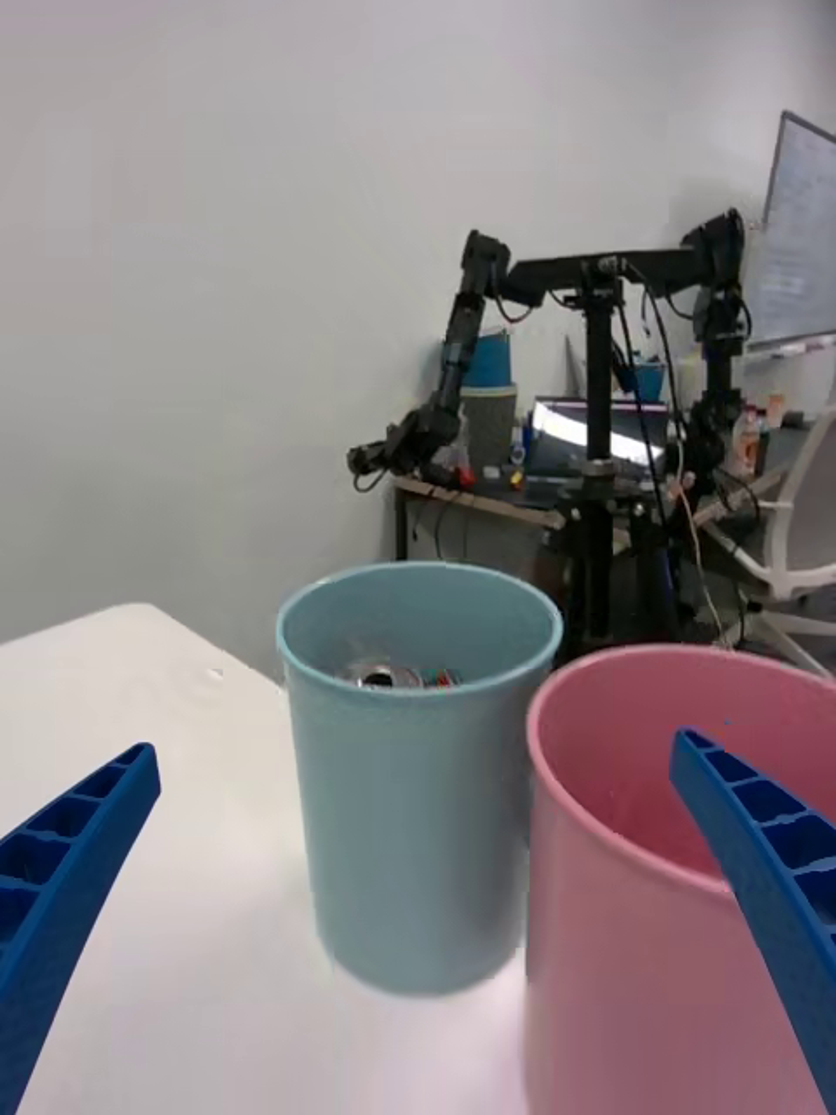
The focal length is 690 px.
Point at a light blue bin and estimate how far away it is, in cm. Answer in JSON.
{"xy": [418, 819], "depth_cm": 35.5}
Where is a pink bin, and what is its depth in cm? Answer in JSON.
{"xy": [643, 922], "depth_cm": 23.8}
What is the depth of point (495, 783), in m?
0.36
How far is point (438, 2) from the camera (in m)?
1.72
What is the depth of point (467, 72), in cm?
184.8
